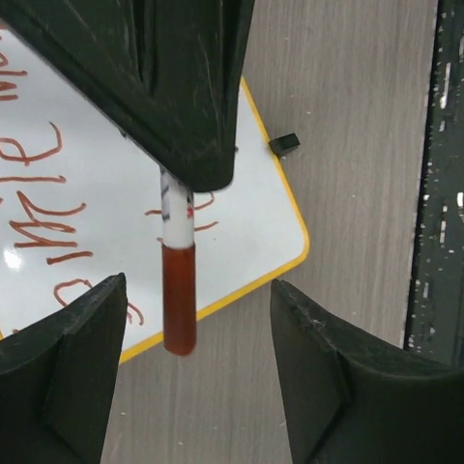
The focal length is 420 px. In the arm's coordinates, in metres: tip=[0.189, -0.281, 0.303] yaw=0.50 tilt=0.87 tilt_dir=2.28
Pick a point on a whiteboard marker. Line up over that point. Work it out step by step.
Whiteboard marker: at (177, 195)
Where the gripper would land: (196, 284)
Error right in the picture ~ 0.002 m
Error up in the picture ~ 0.030 m
Picture right, in the arm's axes = (cos(yaw), sin(yaw)) = (cos(0.50), sin(0.50)) = (0.878, 0.479)
Picture up, in the arm's axes = (-sin(yaw), cos(yaw)) = (-0.479, 0.878)
Move = error right * picture right + error up * picture up = 0.002 * (0.878, 0.479) + 0.030 * (-0.479, 0.878) = (-0.013, 0.027) m
Goal = tip + move = (0.189, -0.281) + (-0.013, 0.027) = (0.176, -0.254) m
Length of the move = sqrt((-0.013)**2 + 0.027**2) = 0.030 m
Lined up before moving (within 0.02 m)? 0.030 >= 0.02, so no
